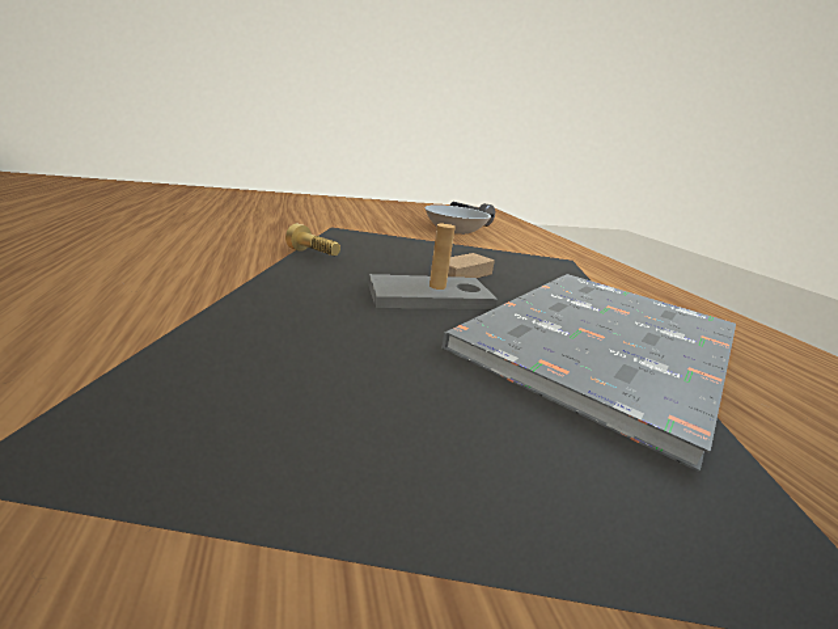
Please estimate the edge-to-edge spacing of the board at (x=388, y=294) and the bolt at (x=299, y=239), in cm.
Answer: 5.4
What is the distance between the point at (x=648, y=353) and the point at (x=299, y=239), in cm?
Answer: 27.6
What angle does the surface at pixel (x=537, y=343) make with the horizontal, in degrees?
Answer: 0
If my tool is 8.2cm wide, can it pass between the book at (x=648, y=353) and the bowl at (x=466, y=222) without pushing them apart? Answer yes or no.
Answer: yes
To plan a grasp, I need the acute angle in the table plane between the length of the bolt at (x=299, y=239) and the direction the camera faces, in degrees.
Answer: 59
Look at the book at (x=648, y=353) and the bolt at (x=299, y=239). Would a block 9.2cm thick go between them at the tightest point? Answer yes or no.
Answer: yes
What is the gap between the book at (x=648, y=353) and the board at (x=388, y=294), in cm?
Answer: 0.9
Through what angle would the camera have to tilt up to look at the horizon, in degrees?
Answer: 24
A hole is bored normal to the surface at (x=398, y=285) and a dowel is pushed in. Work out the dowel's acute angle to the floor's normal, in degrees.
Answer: 0
